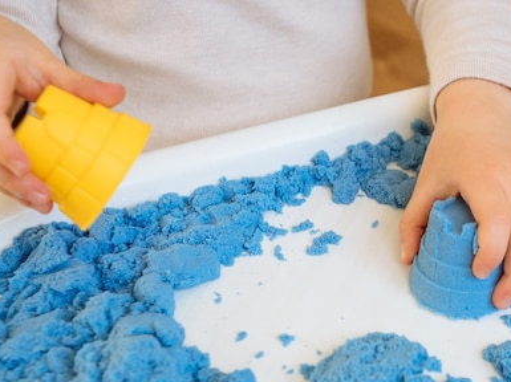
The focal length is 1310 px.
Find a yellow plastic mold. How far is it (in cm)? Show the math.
Pixel: (80, 150)
Edges: (44, 90), (108, 200)
Apparent size = √((108 - 44)² + (200 - 90)²) = 127 px
True size ≈ 5.6 cm
Depth = focal length · true size / apparent size = 1310 · 5.6 / 127 = 57.8 cm
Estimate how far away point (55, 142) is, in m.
0.572
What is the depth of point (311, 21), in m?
0.810
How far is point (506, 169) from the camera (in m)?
0.642
